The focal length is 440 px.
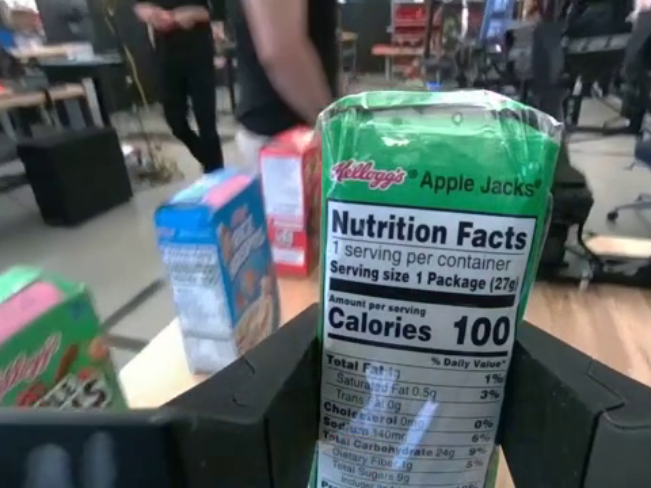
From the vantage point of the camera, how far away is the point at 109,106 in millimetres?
4264

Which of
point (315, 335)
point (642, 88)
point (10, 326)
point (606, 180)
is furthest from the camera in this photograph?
point (606, 180)

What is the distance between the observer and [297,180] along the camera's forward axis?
37.9 cm

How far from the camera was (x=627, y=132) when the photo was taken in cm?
154.0

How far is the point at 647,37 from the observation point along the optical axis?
1.199 ft

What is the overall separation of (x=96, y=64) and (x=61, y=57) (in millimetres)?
255

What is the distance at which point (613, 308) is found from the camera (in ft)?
1.93

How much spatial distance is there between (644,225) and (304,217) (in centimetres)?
304.8

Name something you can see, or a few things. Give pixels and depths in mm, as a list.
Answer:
- held box [431,271]: 76 mm

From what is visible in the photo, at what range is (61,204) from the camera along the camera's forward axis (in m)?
3.11

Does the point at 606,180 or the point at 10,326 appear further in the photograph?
the point at 606,180

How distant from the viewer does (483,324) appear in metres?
0.08

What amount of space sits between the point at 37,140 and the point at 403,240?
3.62 m

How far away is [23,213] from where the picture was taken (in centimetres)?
350.7

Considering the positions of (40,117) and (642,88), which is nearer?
(642,88)

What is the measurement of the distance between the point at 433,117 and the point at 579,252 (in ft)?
2.35

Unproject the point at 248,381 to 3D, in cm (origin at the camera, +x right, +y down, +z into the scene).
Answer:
(-1.1, 2.1, 6.7)

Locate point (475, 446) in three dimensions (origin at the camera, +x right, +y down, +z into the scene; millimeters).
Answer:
(29, 39, 81)
